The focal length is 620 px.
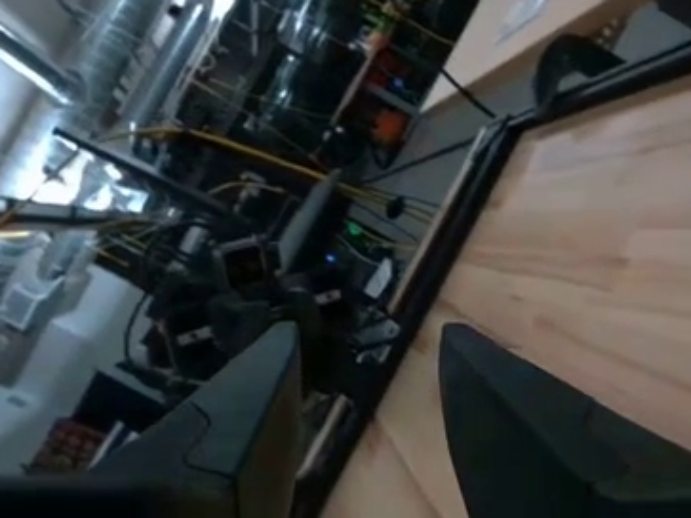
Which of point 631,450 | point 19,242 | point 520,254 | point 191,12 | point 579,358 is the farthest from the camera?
point 191,12

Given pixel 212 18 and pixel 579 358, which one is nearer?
pixel 579 358

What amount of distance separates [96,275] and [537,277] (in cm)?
459.0

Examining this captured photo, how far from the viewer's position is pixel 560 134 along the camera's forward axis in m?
0.622

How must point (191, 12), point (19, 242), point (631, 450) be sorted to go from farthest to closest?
1. point (191, 12)
2. point (19, 242)
3. point (631, 450)

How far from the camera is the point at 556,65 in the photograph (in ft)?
2.147

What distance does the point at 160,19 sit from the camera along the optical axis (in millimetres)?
4623

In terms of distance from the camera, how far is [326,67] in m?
4.955

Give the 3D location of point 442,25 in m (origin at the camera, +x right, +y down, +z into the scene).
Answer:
(0.726, -1.761, 4.630)

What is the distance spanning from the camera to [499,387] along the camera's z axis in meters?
0.084

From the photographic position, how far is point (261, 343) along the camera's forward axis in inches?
3.58

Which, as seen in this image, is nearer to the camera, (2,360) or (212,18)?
(2,360)

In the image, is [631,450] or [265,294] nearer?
[631,450]

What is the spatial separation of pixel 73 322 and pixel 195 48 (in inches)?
93.28

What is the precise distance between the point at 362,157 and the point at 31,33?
254.5cm

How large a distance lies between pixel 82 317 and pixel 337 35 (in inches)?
116.89

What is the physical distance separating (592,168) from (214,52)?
493.5 cm

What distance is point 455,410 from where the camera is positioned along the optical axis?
0.338ft

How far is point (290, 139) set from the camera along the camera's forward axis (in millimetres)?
5050

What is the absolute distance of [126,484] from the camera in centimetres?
3.5

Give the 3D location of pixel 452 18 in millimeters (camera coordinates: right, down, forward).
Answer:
(795, -1813, 4616)

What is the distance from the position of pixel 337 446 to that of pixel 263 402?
0.699 meters

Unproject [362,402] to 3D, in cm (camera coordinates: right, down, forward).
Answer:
(1.9, 16.9, 73.8)
